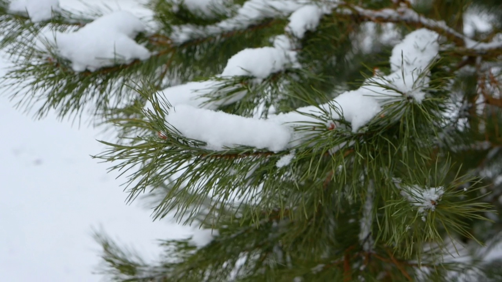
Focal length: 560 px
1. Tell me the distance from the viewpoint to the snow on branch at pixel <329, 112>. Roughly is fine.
575 millimeters
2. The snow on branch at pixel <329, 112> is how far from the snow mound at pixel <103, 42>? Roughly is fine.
333 millimeters
